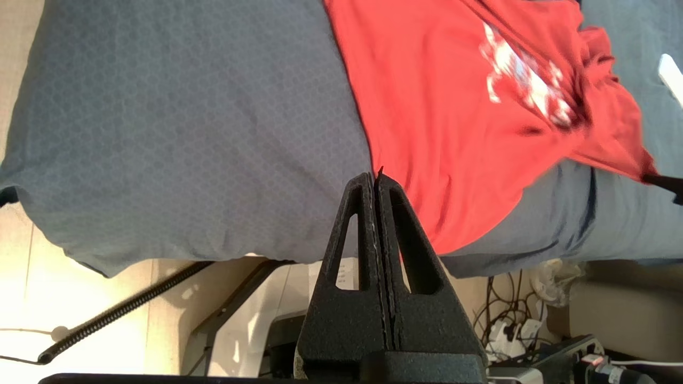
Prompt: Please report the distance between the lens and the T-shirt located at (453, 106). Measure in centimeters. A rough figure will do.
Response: Approximately 38 centimeters

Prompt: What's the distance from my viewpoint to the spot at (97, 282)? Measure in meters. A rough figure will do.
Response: Approximately 0.70 meters

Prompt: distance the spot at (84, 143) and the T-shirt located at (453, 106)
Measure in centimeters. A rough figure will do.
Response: Approximately 33 centimeters

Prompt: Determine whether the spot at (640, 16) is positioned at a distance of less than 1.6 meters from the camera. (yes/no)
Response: Yes

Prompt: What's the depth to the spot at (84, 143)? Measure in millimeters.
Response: Approximately 229 millimeters

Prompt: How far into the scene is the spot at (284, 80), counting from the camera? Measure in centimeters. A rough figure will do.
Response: Approximately 28 centimeters

